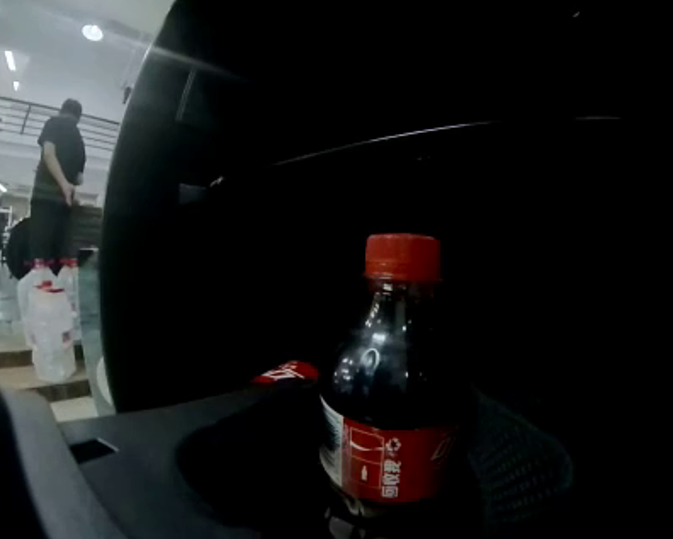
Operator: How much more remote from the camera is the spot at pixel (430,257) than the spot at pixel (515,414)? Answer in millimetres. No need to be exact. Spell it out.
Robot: Twenty-seven millimetres.
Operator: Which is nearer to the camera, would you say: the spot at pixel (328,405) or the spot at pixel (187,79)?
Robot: The spot at pixel (328,405).
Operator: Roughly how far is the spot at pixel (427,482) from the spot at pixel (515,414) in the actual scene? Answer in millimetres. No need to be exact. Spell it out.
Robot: Forty-one millimetres.
